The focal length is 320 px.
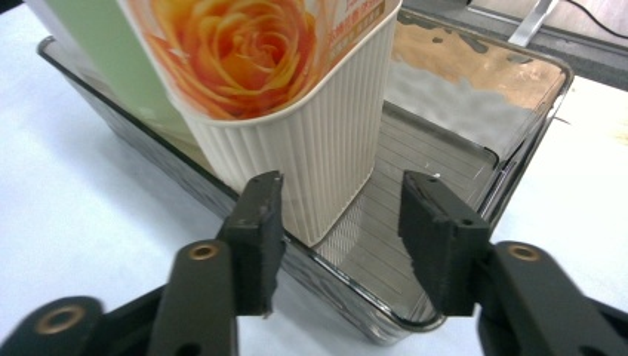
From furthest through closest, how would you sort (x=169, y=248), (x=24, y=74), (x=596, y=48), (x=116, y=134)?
1. (x=596, y=48)
2. (x=24, y=74)
3. (x=116, y=134)
4. (x=169, y=248)

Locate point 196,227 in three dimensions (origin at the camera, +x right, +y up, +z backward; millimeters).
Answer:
(-75, -32, -206)

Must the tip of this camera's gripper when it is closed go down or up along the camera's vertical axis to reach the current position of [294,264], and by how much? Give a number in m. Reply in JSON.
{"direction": "down", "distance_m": 0.035}

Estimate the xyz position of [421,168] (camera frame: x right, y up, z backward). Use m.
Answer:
(0.073, 0.006, -0.218)

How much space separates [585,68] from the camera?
1.12 meters

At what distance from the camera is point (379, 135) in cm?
23.5

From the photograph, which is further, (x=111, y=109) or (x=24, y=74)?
(x=24, y=74)

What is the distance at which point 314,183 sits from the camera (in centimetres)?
13.6

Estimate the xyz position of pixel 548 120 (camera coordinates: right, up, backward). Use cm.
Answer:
(10.3, 2.5, -14.0)

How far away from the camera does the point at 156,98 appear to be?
0.452ft

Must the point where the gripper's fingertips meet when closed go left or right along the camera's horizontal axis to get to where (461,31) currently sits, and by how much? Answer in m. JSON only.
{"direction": "right", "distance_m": 0.073}

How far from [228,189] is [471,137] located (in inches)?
6.99

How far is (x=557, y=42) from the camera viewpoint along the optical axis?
1.20 m

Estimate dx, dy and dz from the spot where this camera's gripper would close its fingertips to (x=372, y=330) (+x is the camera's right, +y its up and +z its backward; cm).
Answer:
(1.7, -6.0, -2.7)

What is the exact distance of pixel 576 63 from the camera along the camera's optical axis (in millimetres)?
1138

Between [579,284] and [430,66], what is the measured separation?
0.15 m

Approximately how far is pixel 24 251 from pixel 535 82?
321 mm

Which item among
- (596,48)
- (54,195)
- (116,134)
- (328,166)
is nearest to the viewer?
(328,166)

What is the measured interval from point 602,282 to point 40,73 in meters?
0.46

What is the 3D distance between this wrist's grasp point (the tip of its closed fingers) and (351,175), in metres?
0.07

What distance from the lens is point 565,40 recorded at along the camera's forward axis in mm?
1201

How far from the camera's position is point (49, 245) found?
206 millimetres

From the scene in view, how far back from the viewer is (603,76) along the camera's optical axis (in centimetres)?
109.5

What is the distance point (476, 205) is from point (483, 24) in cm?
141.0

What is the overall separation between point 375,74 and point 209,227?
0.447 feet

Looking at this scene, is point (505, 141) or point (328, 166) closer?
point (328, 166)

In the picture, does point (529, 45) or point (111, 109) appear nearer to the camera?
point (111, 109)
